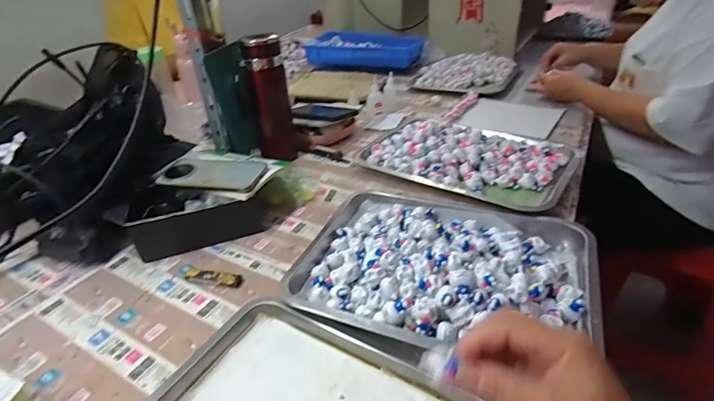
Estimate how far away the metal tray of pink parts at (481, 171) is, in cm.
71.0
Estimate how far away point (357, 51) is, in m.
1.298
